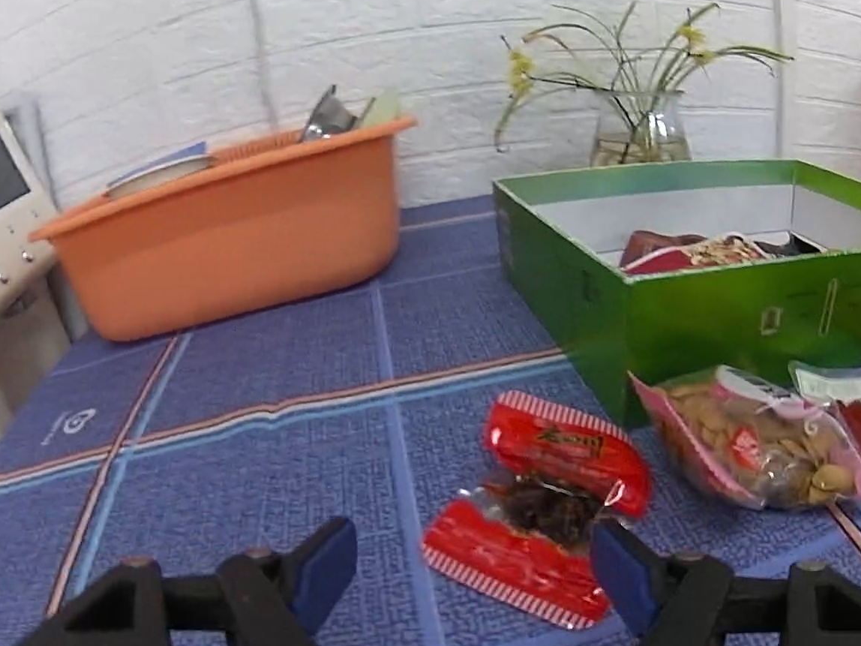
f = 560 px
point-to-point distance the red snack packet at (530, 433)–the plant at (526, 78) (centimetres):
43.5
the red snack packet at (530, 433) length (centimetres):
6.7
depth order the green box vs the plant at (526, 78) - farther:
plant
